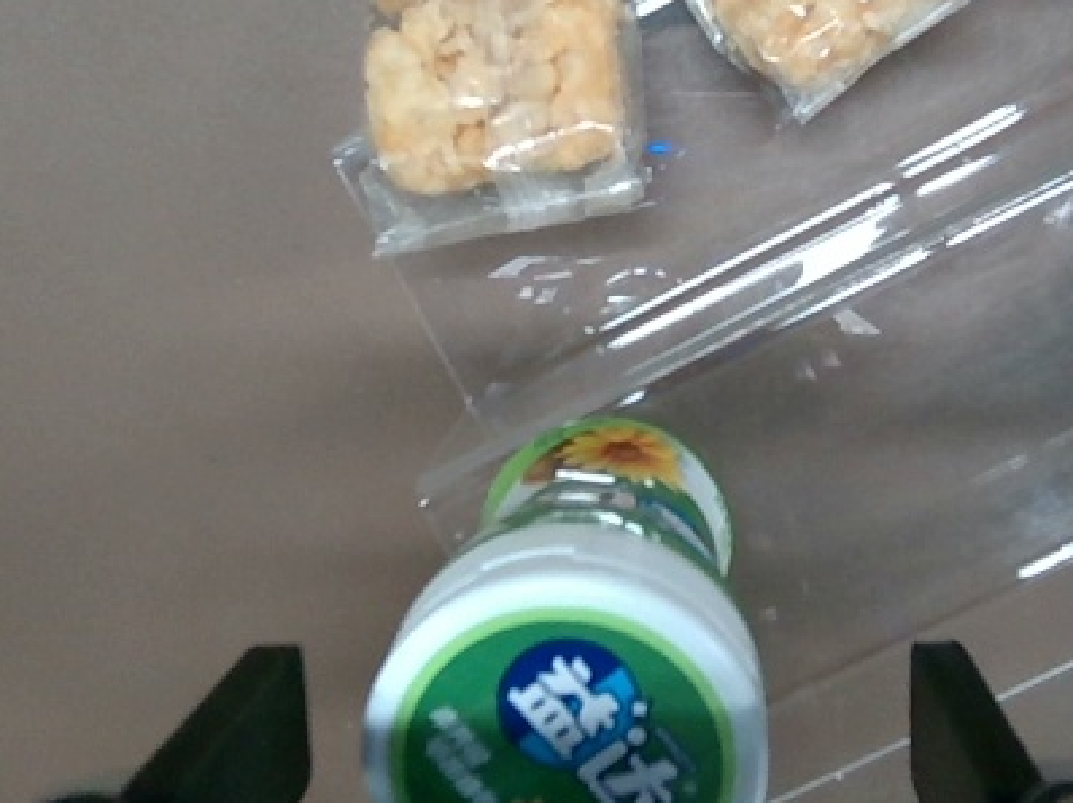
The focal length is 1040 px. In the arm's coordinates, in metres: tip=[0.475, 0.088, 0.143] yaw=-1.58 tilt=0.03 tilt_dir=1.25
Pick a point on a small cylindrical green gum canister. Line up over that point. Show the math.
Small cylindrical green gum canister: at (567, 712)
Where the gripper would land: (618, 654)
Error right in the image: about -0.004 m
Error up in the image: about 0.002 m
Image right, in the arm's axes = (cos(yaw), sin(yaw)) = (cos(-1.58), sin(-1.58)) = (-0.009, -1.000)
Image up, in the arm's axes = (-sin(yaw), cos(yaw)) = (1.000, -0.009)
Move = error right * image right + error up * image up = -0.004 * (-0.009, -1.000) + 0.002 * (1.000, -0.009) = (0.002, 0.004) m
New position = tip + move = (0.475, 0.088) + (0.002, 0.004) = (0.477, 0.092) m
Distance to move = sqrt(0.002^2 + 0.004^2) = 0.004 m
Lined up to begin with (within 0.02 m)? 0.004 < 0.02, so yes
